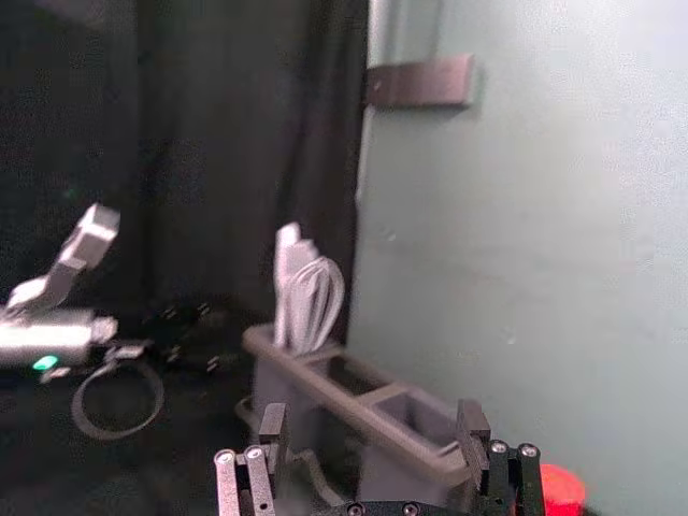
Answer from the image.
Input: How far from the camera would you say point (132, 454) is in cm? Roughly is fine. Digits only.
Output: 44
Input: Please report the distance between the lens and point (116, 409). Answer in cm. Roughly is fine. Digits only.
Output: 51
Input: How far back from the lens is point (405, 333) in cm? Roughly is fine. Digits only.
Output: 96
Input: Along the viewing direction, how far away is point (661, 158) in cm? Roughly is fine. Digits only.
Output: 61
